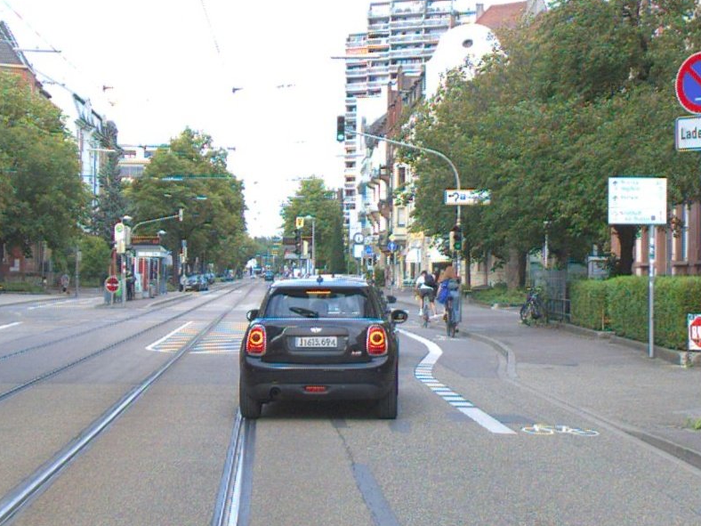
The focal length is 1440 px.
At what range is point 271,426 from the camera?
14524 mm

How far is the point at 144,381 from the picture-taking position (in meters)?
20.7

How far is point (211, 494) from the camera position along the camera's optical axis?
10105mm

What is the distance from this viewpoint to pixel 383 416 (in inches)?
607

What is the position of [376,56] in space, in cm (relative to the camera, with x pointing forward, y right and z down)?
(4861, 87, -664)

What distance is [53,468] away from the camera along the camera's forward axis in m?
11.4

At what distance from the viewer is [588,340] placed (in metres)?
30.5

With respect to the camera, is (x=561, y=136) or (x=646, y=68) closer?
(x=561, y=136)

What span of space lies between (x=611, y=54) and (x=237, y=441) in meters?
23.0

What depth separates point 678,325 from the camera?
23.6m

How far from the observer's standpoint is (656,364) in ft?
77.5

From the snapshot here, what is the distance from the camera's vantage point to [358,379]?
14.8 metres

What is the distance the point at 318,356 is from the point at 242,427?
1.06 m

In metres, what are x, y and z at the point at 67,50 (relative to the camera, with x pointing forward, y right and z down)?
(48.70, -9.67, -6.91)

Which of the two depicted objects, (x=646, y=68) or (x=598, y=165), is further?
(x=646, y=68)

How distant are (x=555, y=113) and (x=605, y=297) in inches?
181

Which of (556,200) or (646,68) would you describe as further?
(646,68)

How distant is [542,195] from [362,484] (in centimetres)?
2352

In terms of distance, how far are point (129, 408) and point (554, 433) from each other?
199 inches

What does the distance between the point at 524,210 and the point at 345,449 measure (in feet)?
77.3

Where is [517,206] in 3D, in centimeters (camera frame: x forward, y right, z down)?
(3522, 406, -132)
